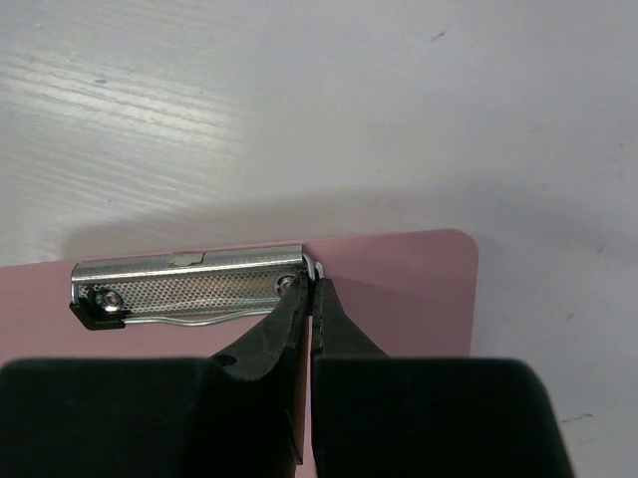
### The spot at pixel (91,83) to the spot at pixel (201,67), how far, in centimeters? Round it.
~5 cm

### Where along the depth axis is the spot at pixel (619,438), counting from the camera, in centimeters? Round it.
~23 cm

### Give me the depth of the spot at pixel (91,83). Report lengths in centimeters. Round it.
~18 cm

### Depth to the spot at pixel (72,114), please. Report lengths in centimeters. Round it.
~19 cm

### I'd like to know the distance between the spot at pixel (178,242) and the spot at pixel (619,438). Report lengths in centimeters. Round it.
~28 cm

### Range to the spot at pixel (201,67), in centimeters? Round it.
~18 cm

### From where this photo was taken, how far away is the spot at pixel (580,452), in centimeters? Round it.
~23 cm

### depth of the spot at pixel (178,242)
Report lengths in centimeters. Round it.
~20 cm

